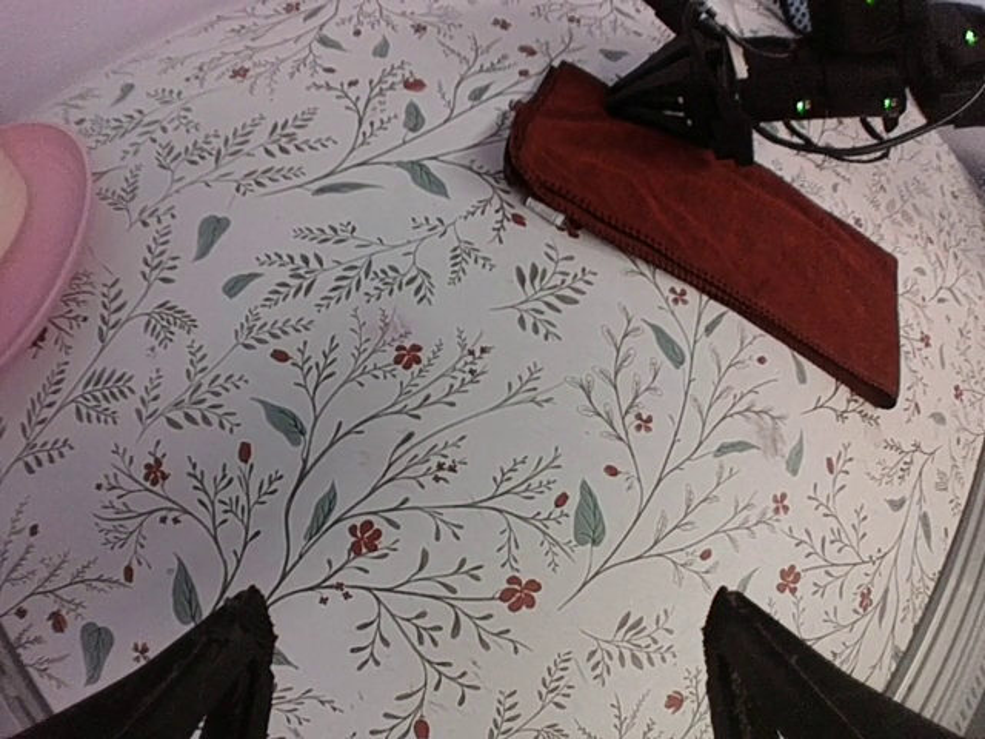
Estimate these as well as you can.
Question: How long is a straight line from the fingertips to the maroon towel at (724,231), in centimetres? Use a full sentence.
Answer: The gap from the gripper tips to the maroon towel at (724,231) is around 30.9 centimeters.

